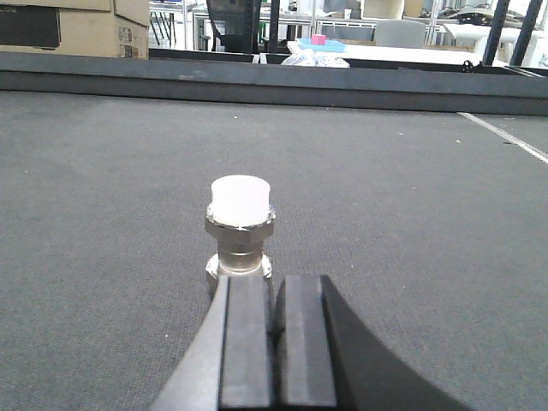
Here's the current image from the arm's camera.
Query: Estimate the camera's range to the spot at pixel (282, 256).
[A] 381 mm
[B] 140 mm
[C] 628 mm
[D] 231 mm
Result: A
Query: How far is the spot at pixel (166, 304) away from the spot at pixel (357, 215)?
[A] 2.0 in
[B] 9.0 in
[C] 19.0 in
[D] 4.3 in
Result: B
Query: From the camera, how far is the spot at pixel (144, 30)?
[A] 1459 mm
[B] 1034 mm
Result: B
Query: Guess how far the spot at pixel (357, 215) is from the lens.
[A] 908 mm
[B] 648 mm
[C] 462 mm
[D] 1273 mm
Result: C
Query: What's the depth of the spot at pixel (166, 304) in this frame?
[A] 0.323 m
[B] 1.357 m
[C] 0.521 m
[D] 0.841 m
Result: A
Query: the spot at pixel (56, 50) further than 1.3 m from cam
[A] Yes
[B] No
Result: B
